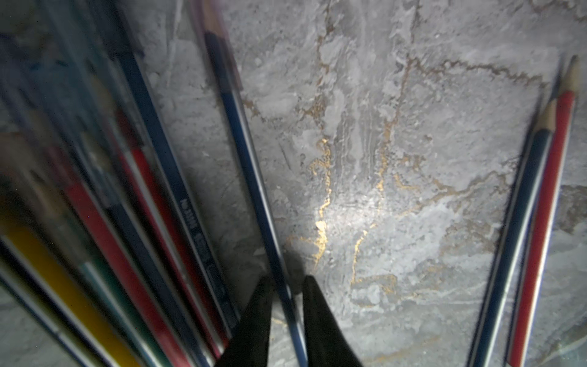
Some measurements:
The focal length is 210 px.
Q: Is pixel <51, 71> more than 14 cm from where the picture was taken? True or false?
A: false
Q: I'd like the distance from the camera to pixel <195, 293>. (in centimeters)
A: 8.7 cm
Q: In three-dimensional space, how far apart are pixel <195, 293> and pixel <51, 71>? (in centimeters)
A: 9.1 cm
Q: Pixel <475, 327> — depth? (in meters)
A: 0.121 m
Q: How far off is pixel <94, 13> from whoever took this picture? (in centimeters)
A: 6.8 cm
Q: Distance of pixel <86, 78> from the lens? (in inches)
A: 2.8 in
